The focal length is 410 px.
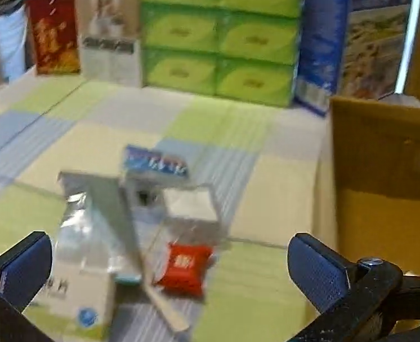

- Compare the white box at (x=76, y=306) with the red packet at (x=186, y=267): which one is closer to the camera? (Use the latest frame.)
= white box
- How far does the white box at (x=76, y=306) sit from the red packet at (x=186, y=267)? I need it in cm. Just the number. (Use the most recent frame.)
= 11.6
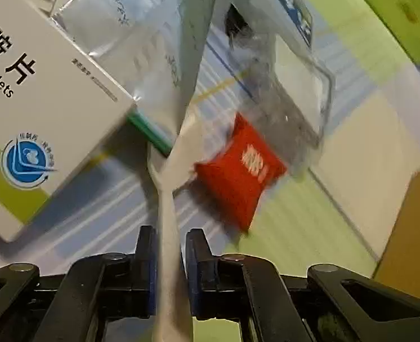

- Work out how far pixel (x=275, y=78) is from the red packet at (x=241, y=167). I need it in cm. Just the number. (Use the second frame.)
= 6.0
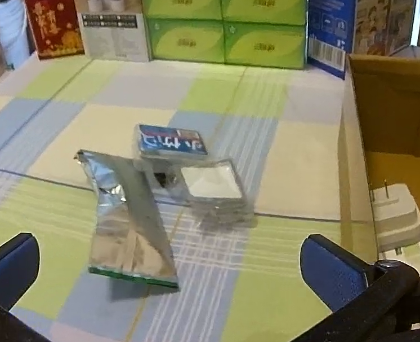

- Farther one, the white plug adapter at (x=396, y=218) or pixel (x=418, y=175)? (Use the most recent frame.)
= pixel (x=418, y=175)
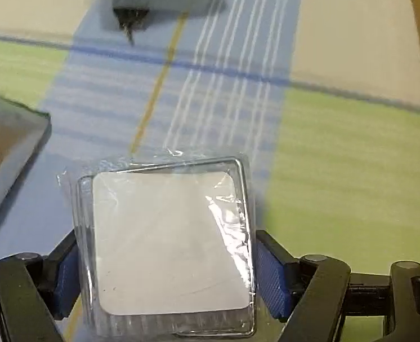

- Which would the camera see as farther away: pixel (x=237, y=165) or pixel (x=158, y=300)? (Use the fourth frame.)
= pixel (x=237, y=165)
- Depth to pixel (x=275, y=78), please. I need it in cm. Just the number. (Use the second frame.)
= 23.3
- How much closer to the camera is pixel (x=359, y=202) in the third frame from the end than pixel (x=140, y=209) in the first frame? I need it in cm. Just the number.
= 20.2
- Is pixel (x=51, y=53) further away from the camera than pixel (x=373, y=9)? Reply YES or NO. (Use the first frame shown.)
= YES.
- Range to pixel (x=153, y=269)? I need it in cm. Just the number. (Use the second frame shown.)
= 10.1
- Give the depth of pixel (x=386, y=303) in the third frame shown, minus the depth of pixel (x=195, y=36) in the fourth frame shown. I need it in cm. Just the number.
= -18.6
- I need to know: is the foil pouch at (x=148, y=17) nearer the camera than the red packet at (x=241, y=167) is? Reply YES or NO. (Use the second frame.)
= YES.
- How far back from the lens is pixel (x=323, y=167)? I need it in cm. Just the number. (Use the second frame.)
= 28.4
